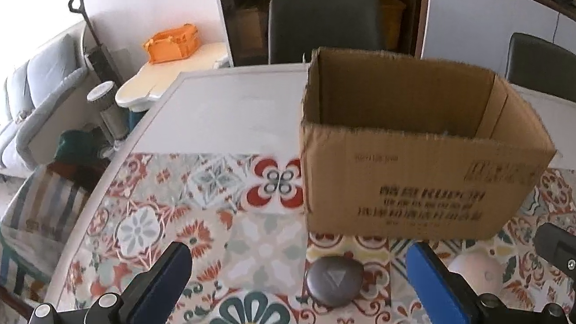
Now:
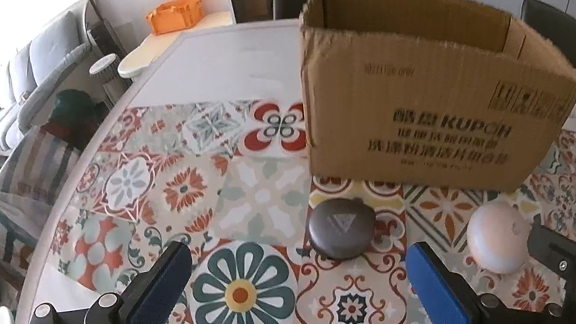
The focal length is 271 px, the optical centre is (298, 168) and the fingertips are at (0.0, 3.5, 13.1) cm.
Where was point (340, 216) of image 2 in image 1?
[333, 272]
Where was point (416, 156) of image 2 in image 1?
[400, 218]
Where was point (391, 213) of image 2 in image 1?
[377, 265]
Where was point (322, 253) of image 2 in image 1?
[317, 301]
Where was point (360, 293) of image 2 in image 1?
out of view
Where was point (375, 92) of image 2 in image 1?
[364, 174]
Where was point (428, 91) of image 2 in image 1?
[410, 171]
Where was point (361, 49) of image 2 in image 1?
[353, 143]
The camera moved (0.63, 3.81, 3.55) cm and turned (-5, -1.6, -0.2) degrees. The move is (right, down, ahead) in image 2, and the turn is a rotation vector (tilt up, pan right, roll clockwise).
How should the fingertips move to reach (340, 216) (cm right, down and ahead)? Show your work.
Same point in image 1: (333, 272)
Lens distortion: too large to triangulate
Estimated depth ≈ 21.2 cm
Right of the camera = (x - centre x) × depth / focal length = (340 - 298) × 21.2 / 271 = 3.3 cm
Down from the camera = (y - centre y) × depth / focal length = (216 - 168) × 21.2 / 271 = 3.8 cm
From the fingertips = (right, down, depth) - fingertips = (3.3, 3.8, 21.2) - (0.0, 3.5, 13.1) = (3.3, 0.3, 8.1) cm
Would the fingertips close on that exact spot? no
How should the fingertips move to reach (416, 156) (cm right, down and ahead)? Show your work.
Same point in image 1: (400, 218)
Lens distortion: too large to triangulate
Estimated depth ≈ 21.6 cm
Right of the camera ≈ 10.1 cm
Down from the camera ≈ -1.0 cm
From the fingertips = (right, down, depth) - fingertips = (10.1, -1.0, 21.6) - (0.0, 3.5, 13.1) = (10.1, -4.5, 8.5) cm
Would the fingertips close on that exact spot? no
